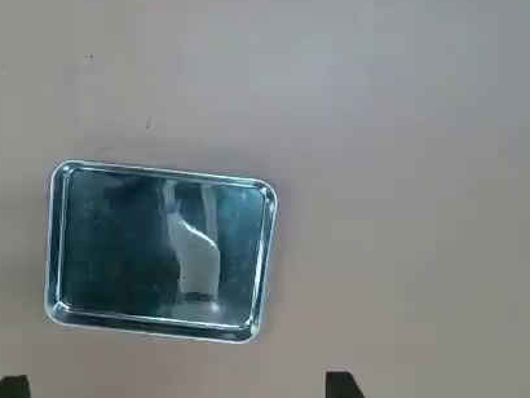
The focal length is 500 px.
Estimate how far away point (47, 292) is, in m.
0.619
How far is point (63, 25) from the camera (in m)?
0.570
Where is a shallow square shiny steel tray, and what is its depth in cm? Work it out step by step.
Position in the image: (158, 251)
Edge pixels: (48, 240), (267, 263)
Size in the image = sqrt((267 - 48)**2 + (263 - 240)**2) = 220 px
Real size ~ 26.8 cm
Distance from the camera = focal length * real size / size in the image = 500 * 26.8 / 220 = 60.9 cm
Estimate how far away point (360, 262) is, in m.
0.612
